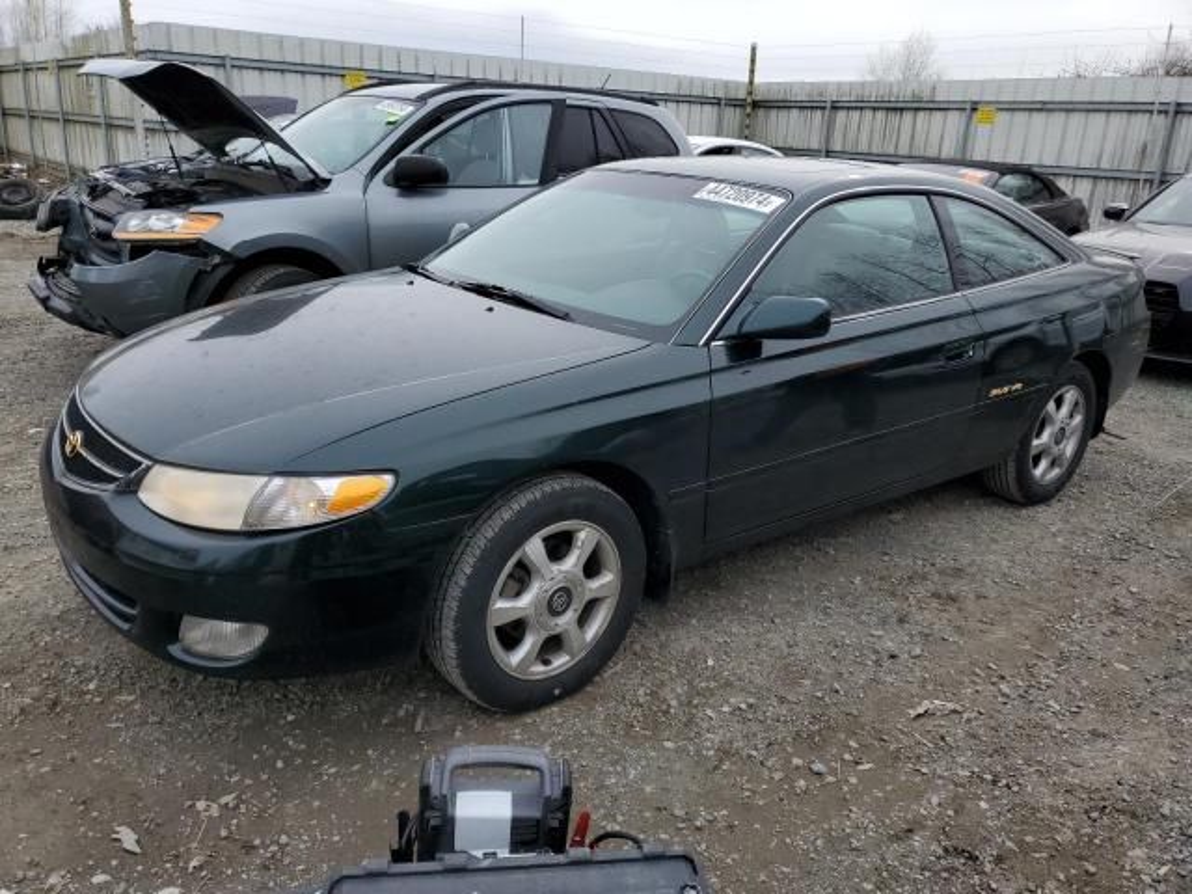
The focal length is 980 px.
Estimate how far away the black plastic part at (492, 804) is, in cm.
172.4
